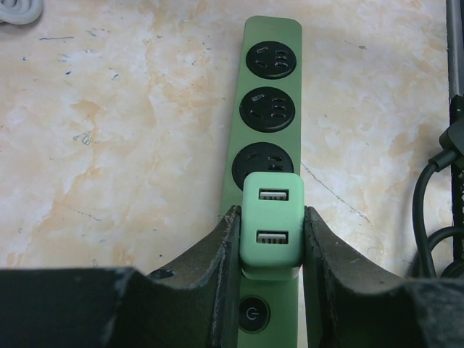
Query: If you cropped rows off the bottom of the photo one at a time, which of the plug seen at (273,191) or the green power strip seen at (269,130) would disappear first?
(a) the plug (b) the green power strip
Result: (a)
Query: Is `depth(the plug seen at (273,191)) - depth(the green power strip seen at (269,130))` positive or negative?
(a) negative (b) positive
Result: (a)
